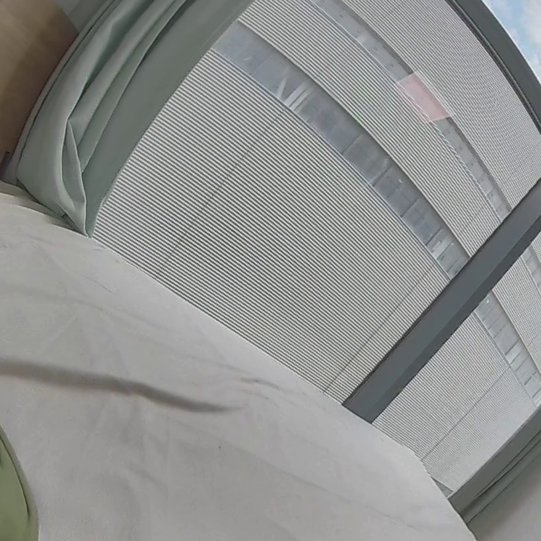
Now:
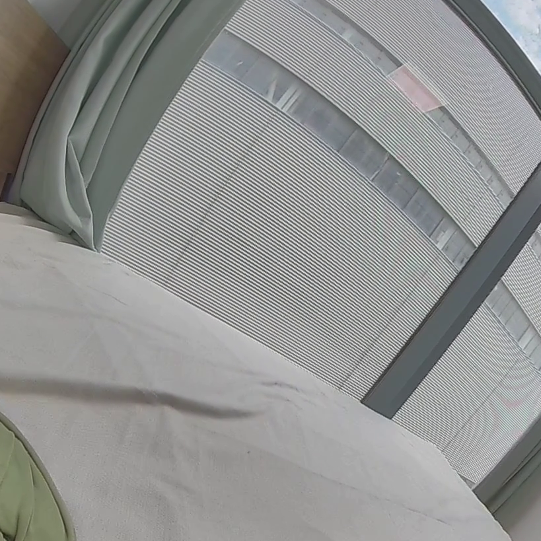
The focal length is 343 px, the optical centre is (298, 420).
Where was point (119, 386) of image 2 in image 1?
[96, 373]
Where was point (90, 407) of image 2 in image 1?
[64, 392]
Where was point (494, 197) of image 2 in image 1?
[492, 211]
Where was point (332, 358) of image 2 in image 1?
[317, 359]
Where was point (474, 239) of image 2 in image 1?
[469, 250]
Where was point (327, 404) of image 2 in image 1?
[307, 405]
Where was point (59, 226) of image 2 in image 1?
[52, 209]
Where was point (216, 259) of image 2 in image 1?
[208, 252]
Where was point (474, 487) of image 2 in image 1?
[450, 495]
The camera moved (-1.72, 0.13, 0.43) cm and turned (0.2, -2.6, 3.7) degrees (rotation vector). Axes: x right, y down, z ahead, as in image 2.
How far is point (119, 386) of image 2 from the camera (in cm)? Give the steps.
In image 1: (96, 373)
Lens distortion: too large to triangulate
Estimated depth ≈ 41.2 cm
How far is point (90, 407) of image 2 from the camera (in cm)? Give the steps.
In image 1: (64, 392)
Lens distortion: too large to triangulate
Estimated depth ≈ 35.3 cm
